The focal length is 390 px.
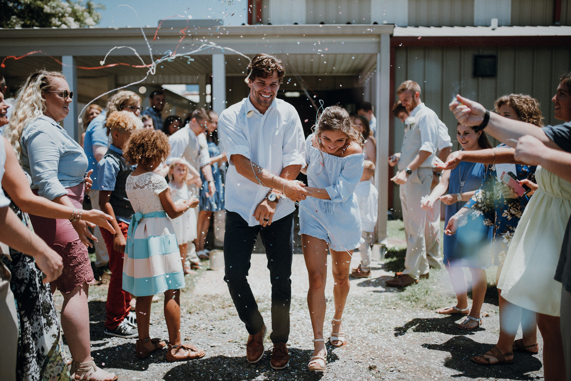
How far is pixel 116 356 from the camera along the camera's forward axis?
2645mm

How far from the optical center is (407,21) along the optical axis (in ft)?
27.2

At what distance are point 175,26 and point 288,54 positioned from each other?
1663 millimetres

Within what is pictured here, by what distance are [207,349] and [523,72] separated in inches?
312

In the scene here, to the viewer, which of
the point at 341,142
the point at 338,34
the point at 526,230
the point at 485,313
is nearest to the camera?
the point at 526,230

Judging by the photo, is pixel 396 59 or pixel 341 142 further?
pixel 396 59

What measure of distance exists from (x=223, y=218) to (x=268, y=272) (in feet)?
4.00

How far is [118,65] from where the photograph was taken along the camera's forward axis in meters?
8.89

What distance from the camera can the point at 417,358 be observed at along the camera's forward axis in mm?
2562

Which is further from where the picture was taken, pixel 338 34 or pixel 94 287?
pixel 338 34

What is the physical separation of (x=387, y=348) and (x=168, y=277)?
1.57 metres

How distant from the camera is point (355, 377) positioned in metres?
2.36

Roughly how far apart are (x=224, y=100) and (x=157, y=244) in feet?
11.4

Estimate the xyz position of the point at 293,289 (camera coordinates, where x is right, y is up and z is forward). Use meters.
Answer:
(0.08, -1.00, 3.94)

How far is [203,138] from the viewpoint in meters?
4.85

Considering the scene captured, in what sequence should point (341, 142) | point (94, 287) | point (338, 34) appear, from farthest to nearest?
point (338, 34), point (94, 287), point (341, 142)

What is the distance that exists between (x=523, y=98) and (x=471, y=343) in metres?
1.76

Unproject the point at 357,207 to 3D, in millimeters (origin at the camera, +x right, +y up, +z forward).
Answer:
(500, -118, 2742)

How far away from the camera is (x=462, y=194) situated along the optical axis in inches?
119

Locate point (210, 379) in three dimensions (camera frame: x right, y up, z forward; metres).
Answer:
(-0.45, -1.13, 2.35)

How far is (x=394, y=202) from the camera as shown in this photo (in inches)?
319

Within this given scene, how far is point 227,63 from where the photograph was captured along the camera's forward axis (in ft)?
24.0
